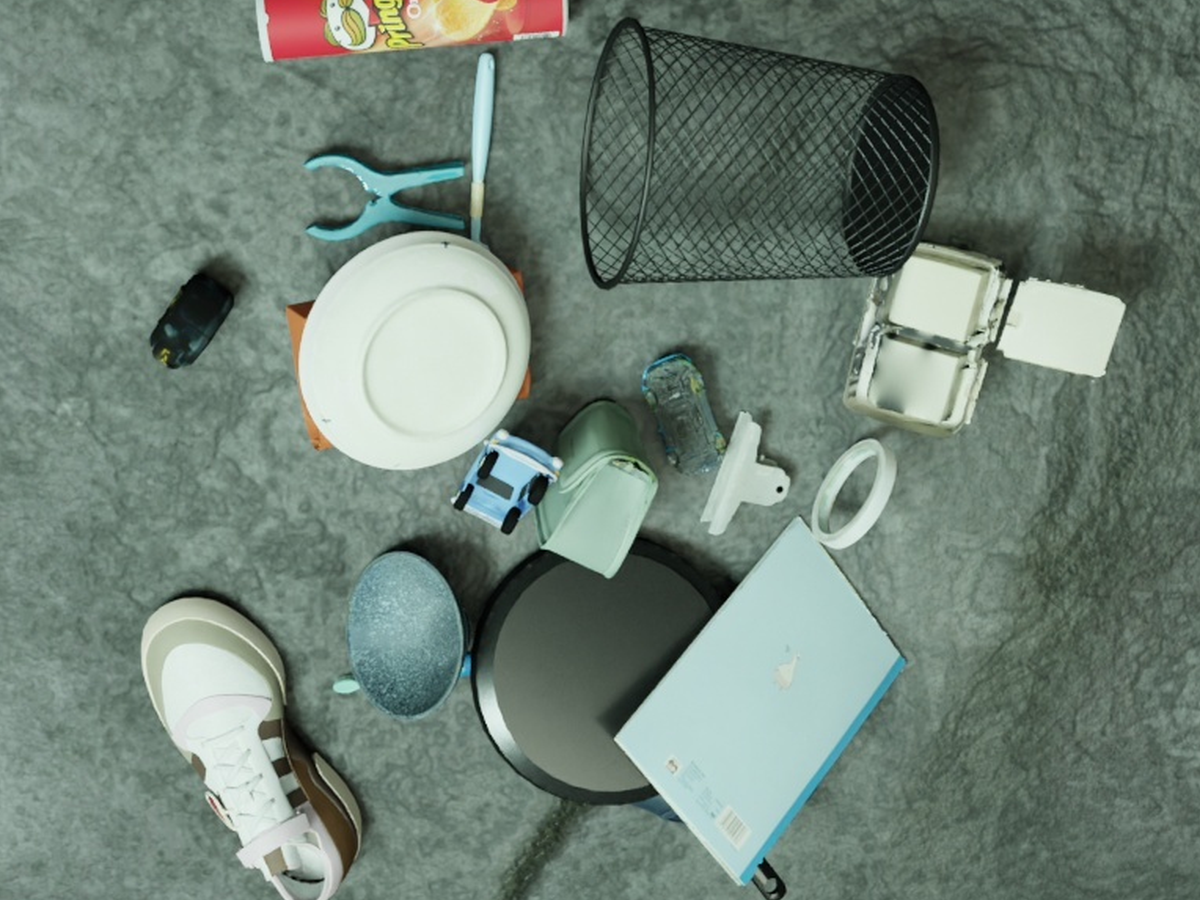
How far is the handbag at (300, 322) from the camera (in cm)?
109.1
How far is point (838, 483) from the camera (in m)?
1.15
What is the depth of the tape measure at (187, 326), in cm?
108.0
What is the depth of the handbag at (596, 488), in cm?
112.4
